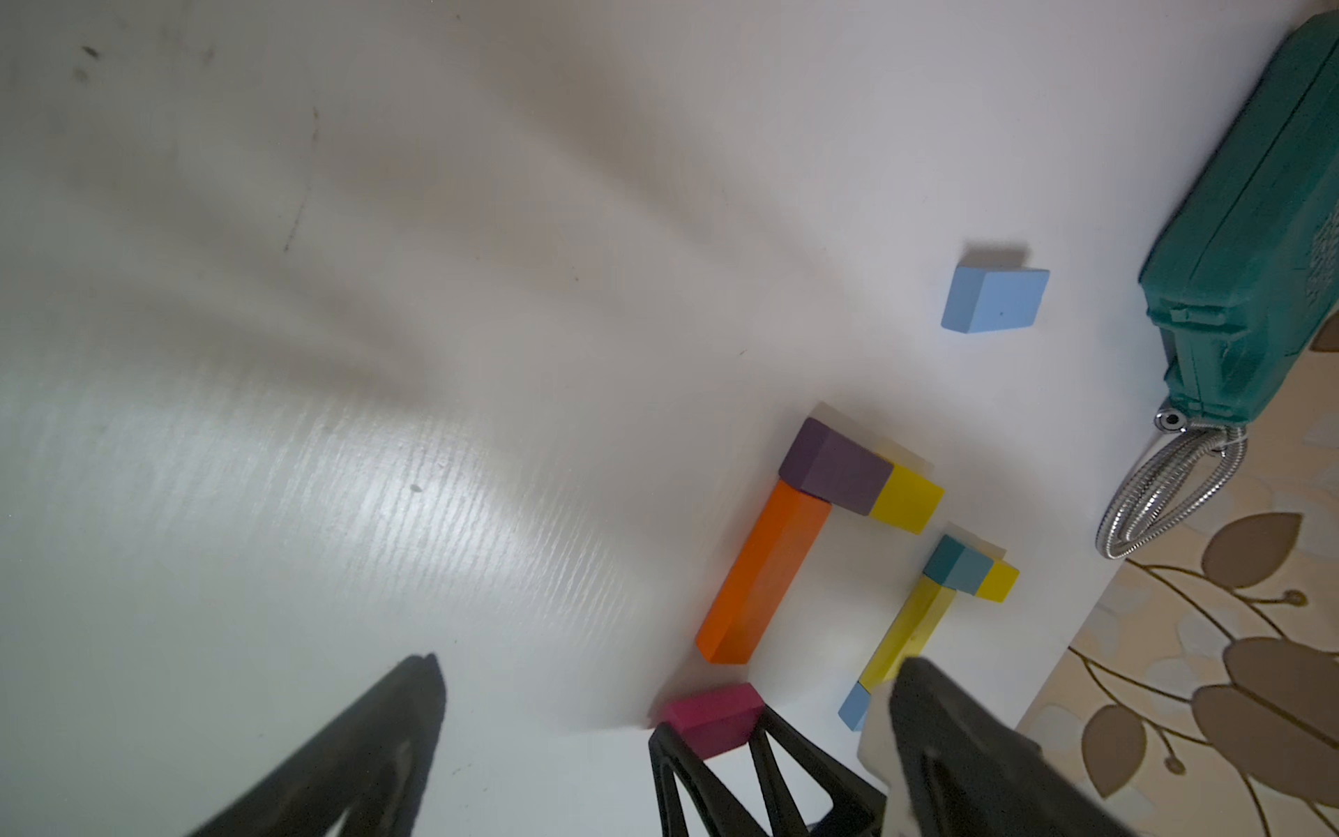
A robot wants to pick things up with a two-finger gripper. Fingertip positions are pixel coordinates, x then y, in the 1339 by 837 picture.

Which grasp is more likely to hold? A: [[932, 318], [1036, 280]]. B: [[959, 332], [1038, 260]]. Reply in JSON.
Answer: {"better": "A", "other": "finger_hits_object"}

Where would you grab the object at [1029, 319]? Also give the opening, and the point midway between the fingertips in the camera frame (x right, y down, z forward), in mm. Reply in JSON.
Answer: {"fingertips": [[974, 347], [1004, 243]], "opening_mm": 50, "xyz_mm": [166, -58, 243]}

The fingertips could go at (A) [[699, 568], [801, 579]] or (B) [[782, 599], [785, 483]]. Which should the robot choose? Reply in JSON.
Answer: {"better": "A", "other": "finger_hits_object"}

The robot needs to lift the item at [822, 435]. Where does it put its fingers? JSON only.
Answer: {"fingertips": [[842, 528], [907, 442]]}

